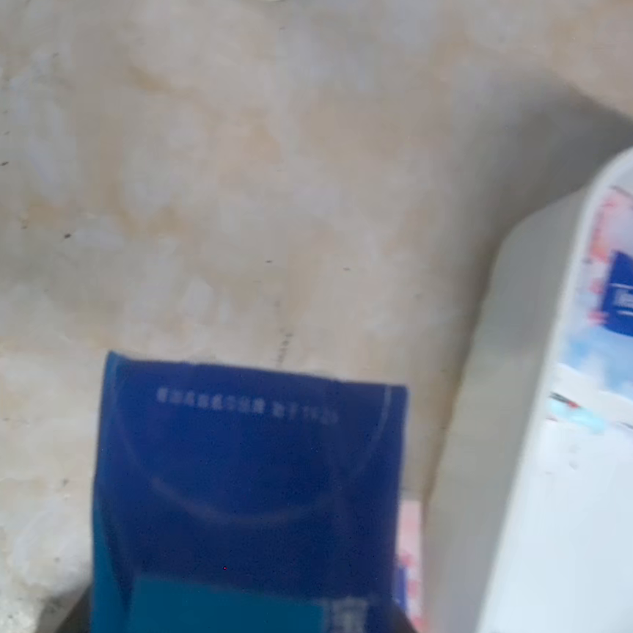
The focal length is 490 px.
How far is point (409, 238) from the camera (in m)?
0.238
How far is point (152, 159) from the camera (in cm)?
21.7
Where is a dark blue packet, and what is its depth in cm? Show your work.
Location: (246, 489)
Edge pixels: (93, 555), (395, 570)
Span in pixels = √((395 − 93)² + (570 − 555)²) = 302 px
Actual span ≈ 4.1 cm
Distance = focal length × actual span ÷ span in pixels = 490 × 4.1 ÷ 302 = 6.7 cm
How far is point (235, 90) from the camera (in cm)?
22.7
